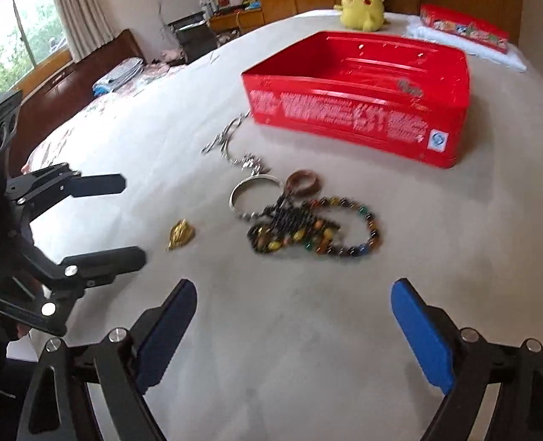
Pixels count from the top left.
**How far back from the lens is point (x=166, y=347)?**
82 mm.

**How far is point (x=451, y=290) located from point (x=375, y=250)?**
63 mm.

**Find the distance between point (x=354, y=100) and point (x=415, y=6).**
2322 mm.

